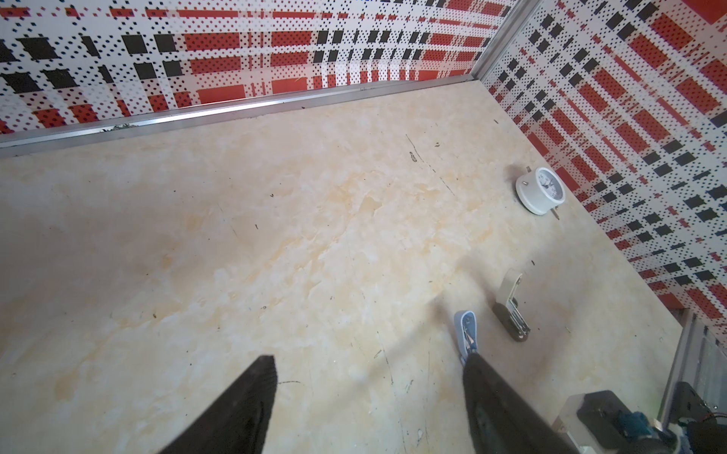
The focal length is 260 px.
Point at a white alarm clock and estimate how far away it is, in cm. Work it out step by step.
Pixel: (539, 186)
Edges: (530, 172), (551, 208)
Span in the image = √((551 - 530)² + (208 - 172)²) = 42 px
True span ≈ 7.8 cm
Distance from the camera = focal length × true span / span in the image = 260 × 7.8 / 42 = 48.3 cm
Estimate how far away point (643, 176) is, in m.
0.566
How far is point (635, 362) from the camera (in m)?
0.451
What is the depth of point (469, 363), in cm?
8.9
